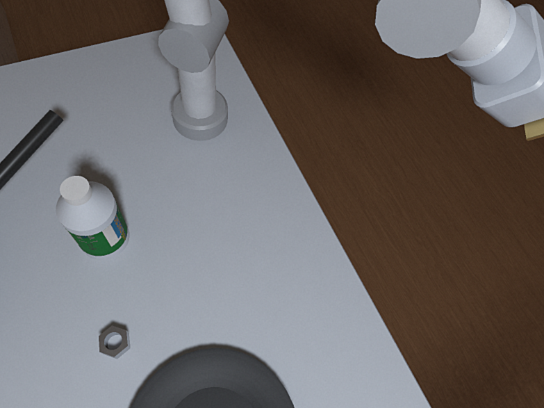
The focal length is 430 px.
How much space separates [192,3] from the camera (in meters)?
0.479

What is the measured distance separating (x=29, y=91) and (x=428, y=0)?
0.632 meters

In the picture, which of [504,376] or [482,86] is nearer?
[482,86]

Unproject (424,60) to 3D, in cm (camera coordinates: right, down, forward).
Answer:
(66.9, -63.0, 190.9)

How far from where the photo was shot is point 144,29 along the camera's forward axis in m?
1.822

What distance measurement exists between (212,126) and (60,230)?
255 mm

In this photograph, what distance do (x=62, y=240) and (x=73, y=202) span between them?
0.143 m

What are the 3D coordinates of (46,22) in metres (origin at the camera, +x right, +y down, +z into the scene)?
(-0.929, -0.746, 1.784)

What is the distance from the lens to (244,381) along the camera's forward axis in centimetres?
51.3

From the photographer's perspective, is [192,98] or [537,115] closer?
[537,115]

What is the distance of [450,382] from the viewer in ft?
4.243

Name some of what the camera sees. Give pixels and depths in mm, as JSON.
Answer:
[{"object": "nut", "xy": [106, 338], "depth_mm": 517}, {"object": "bottle", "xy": [92, 217], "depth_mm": 485}]

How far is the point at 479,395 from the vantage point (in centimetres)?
128.5

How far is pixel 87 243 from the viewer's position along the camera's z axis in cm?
52.0

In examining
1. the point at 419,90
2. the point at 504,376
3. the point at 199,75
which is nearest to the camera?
the point at 199,75

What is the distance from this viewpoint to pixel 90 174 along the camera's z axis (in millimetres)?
628

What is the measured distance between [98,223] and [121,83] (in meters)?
0.314

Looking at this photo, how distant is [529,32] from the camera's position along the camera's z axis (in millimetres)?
347
